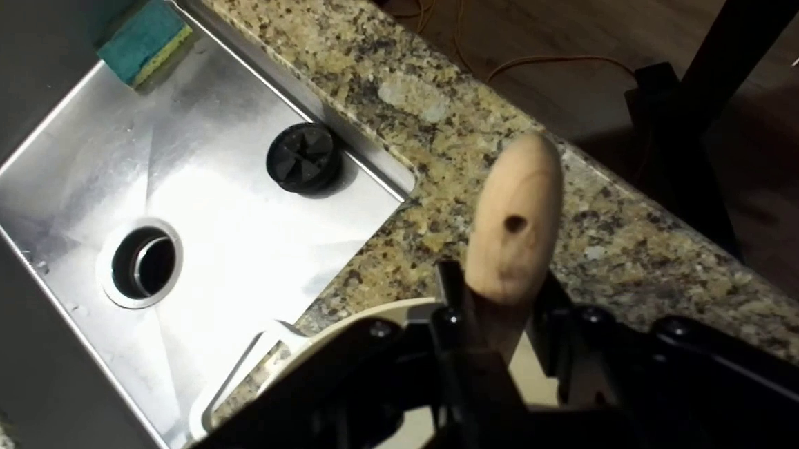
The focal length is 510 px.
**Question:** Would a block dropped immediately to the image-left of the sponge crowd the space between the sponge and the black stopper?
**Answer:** no

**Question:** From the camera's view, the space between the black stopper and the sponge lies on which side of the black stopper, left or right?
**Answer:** left

